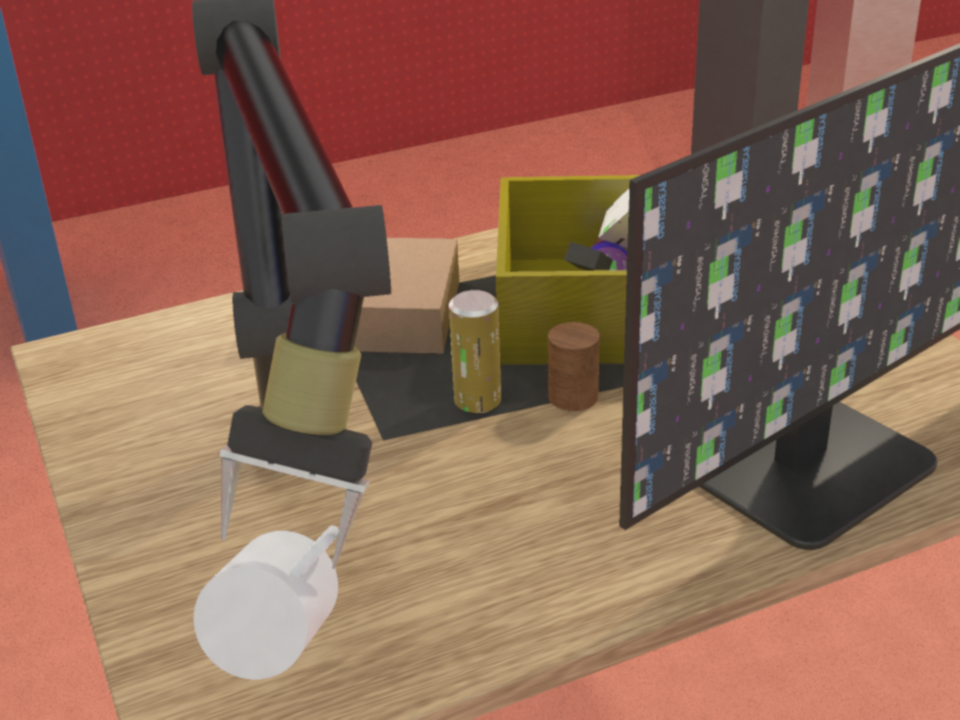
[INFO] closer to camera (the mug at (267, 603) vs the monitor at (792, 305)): The mug
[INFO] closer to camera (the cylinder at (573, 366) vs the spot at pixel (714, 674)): The cylinder at (573, 366)
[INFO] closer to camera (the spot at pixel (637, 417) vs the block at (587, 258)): The spot at pixel (637, 417)
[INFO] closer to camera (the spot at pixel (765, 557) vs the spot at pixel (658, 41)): The spot at pixel (765, 557)
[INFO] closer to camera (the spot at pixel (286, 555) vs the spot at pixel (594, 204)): The spot at pixel (286, 555)
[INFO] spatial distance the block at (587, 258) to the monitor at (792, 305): 0.40 m
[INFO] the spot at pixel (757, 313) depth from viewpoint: 1.17 m
